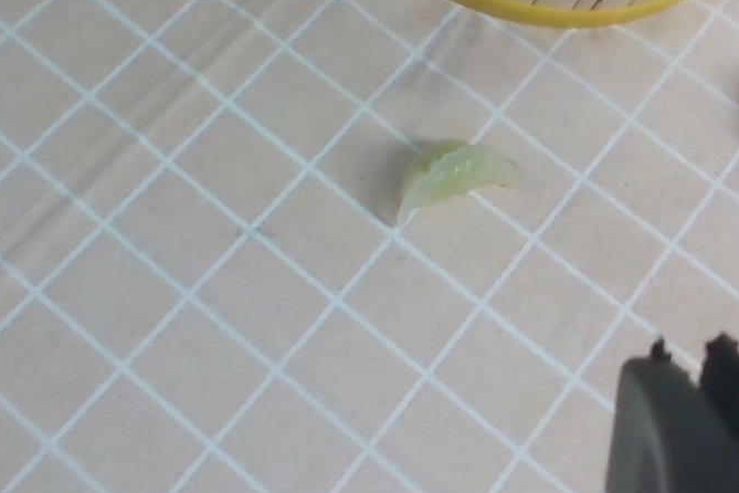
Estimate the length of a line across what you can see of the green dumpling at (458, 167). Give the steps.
Physical span: about 4.6 cm
Edge pixels: (400, 188), (501, 153)
Span in the image = sqrt((501 - 400)^2 + (188 - 153)^2) = 107 px
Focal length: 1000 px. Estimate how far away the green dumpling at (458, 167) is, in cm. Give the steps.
Depth = focal length * physical span / span in the image = 1000 * 4.6 / 107 = 43.0 cm
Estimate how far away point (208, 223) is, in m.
0.438
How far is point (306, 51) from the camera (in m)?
0.475
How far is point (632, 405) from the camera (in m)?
0.099
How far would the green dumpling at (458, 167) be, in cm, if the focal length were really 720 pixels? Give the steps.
Depth = focal length * physical span / span in the image = 720 * 4.6 / 107 = 31.0 cm
